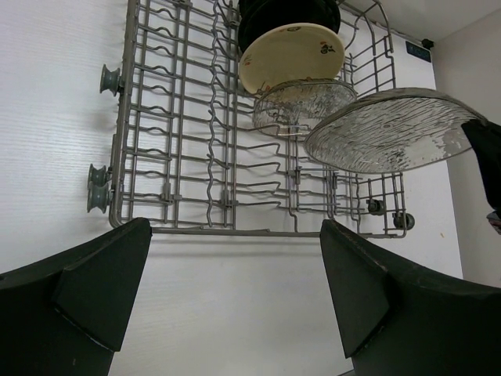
Query: After a 30cm push forward along its pointing axis, is the end effector still shy of the plate at 397,129?
[1] No
[2] Yes
Result: 1
Query: How far apart sideways are the gripper tips and the dish rack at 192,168, and in what direction?
[1] left 6.9cm
[2] right 6.9cm
Result: 1
Query: Is the gripper going to be short of the dish rack even after moving 8.5cm in the direction it points?
[1] No
[2] Yes
Result: 2
Query: lateral delta fingertips to the plate at 397,129
[1] right 14.5cm
[2] left 14.5cm
Result: 1
